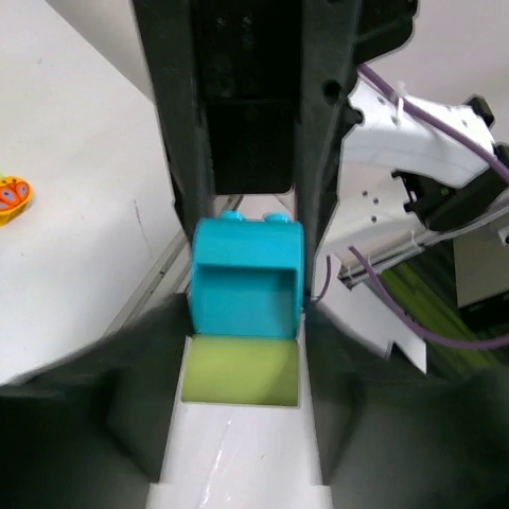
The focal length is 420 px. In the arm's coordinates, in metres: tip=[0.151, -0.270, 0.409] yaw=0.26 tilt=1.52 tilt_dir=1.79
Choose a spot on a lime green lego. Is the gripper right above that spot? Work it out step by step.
Lime green lego: pixel (240, 373)
Where the gripper would land: (242, 304)
Offset right in the image ≈ -0.008 m
Offset up in the image ≈ -0.031 m
Image right, in the arm's axes = (cos(yaw), sin(yaw)) = (cos(0.26), sin(0.26)) = (0.966, 0.257)
Image up, in the arm's axes = (-sin(yaw), cos(yaw)) = (-0.257, 0.966)
Move = offset right × image right + offset up × image up = -0.008 × (0.966, 0.257) + (-0.031) × (-0.257, 0.966) = (0.000, -0.032) m
Target = tip + move = (0.151, -0.270) + (0.000, -0.032) = (0.151, -0.302) m
Distance to move = √(0.000² + (-0.032)²) = 0.032 m
Lined up (within 0.02 m)? 0.032 ≥ 0.02, so no
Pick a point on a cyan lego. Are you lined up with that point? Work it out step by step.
Cyan lego: pixel (246, 278)
Where the gripper would land: (242, 304)
Offset right in the image ≈ -0.013 m
Offset up in the image ≈ -0.004 m
Image right, in the arm's axes = (cos(yaw), sin(yaw)) = (cos(0.26), sin(0.26)) = (0.966, 0.257)
Image up, in the arm's axes = (-sin(yaw), cos(yaw)) = (-0.257, 0.966)
Move = offset right × image right + offset up × image up = -0.013 × (0.966, 0.257) + (-0.004) × (-0.257, 0.966) = (-0.012, -0.007) m
Target = tip + move = (0.151, -0.270) + (-0.012, -0.007) = (0.139, -0.277) m
Distance to move = √((-0.012)² + (-0.007)²) = 0.014 m
Lined up (within 0.02 m)? 0.014 < 0.02, so yes
